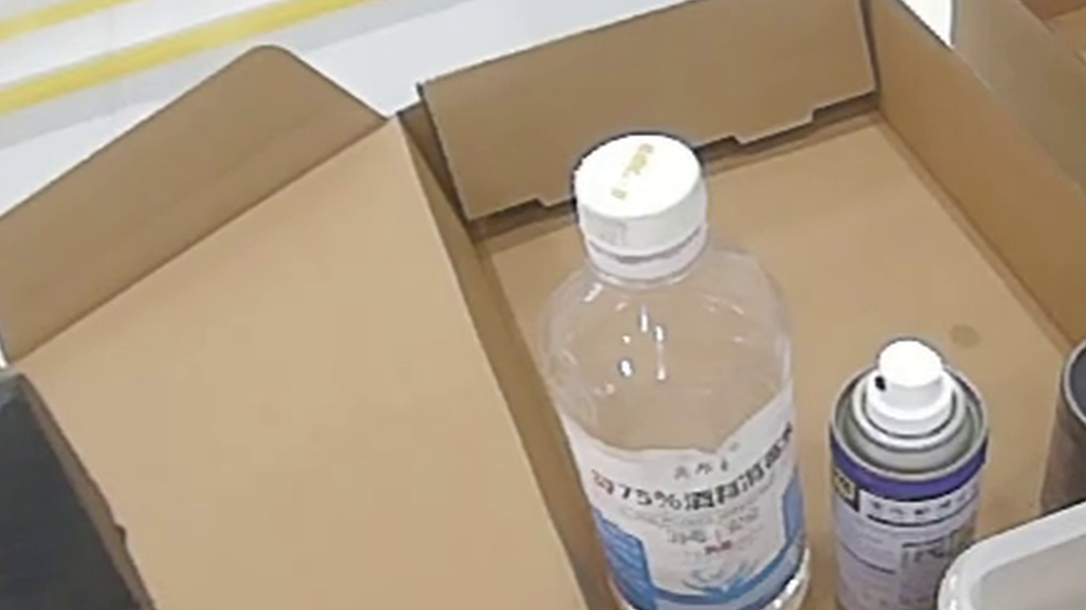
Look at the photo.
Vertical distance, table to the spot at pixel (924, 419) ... 10.1 cm
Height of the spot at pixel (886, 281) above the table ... 0.0 cm
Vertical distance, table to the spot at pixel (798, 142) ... 0.0 cm
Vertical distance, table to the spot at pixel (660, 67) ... 5.0 cm
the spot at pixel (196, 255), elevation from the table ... 3.9 cm
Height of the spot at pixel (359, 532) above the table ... 5.5 cm
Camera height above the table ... 36.3 cm
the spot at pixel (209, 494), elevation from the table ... 4.0 cm
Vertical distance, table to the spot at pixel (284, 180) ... 5.2 cm
